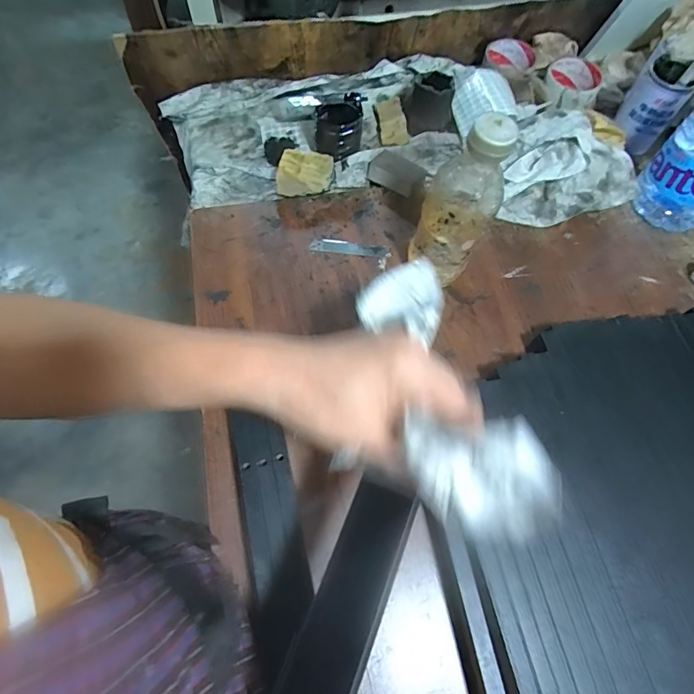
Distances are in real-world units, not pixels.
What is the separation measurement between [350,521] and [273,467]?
13.6cm

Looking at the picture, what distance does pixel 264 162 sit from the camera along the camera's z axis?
632mm

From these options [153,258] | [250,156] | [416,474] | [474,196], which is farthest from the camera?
[153,258]

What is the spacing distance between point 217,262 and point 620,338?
463 millimetres

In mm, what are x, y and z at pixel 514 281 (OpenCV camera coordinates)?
(207, -81, 556)

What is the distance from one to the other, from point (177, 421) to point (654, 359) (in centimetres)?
122.4

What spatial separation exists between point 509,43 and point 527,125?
8.68 inches

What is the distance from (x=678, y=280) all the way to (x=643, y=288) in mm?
51

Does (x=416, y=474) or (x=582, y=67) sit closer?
(x=416, y=474)

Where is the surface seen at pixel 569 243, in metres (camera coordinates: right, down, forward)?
(0.288, -0.135, 0.582)

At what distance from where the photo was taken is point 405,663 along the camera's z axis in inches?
15.60

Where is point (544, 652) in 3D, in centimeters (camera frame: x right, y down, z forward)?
(16.2, 25.1, 36.9)

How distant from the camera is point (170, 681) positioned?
0.220 meters

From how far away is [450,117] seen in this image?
0.623m

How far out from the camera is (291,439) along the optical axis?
1.517 feet

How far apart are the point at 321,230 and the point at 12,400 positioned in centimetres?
38.5

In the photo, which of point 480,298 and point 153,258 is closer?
point 480,298

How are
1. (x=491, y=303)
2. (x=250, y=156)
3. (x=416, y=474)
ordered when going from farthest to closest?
(x=250, y=156) > (x=491, y=303) > (x=416, y=474)

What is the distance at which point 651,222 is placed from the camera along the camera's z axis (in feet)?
1.959

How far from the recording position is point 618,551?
15.58 inches

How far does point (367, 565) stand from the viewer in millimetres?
294

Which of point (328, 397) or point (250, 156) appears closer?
point (328, 397)

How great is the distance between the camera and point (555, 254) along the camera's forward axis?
57.5 cm
